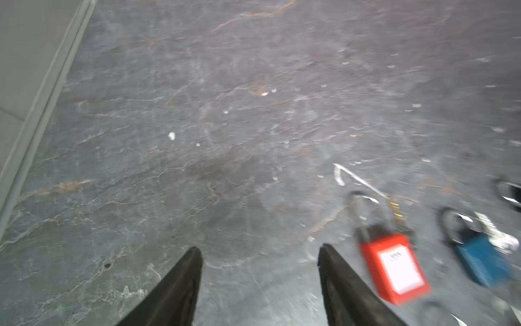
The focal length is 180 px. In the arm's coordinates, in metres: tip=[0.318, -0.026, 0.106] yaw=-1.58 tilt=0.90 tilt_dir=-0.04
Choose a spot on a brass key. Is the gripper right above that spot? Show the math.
Brass key: at (396, 207)
Spot straight below the gripper: (254, 252)
Gap right in the image ≈ 0.163 m
Gap up in the image ≈ 0.041 m
Image right, in the arm's axes = (cos(yaw), sin(yaw)) = (cos(-1.58), sin(-1.58)) = (-0.009, -1.000)
Image up, in the arm's axes = (-sin(yaw), cos(yaw)) = (1.000, -0.009)
Move = gap right × image right + gap up × image up = 0.163 × (-0.009, -1.000) + 0.041 × (1.000, -0.009) = (0.040, -0.163) m
New position = tip + move = (0.318, -0.026) + (0.040, -0.163) = (0.358, -0.189) m
Length of the move = √(0.040² + (-0.163)²) = 0.168 m
Lined up (within 0.02 m)? 0.168 ≥ 0.02, so no
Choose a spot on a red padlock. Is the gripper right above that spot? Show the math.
Red padlock: at (395, 268)
Spot straight below the gripper: (254, 252)
Gap right in the image ≈ 0.131 m
Gap up in the image ≈ -0.013 m
Image right, in the arm's axes = (cos(yaw), sin(yaw)) = (cos(-1.58), sin(-1.58)) = (-0.009, -1.000)
Image up, in the arm's axes = (-sin(yaw), cos(yaw)) = (1.000, -0.009)
Move = gap right × image right + gap up × image up = 0.131 × (-0.009, -1.000) + (-0.013) × (1.000, -0.009) = (-0.014, -0.131) m
New position = tip + move = (0.318, -0.026) + (-0.014, -0.131) = (0.304, -0.157) m
Length of the move = √((-0.014)² + (-0.131)²) = 0.132 m
Lined up (within 0.02 m)? 0.132 ≥ 0.02, so no
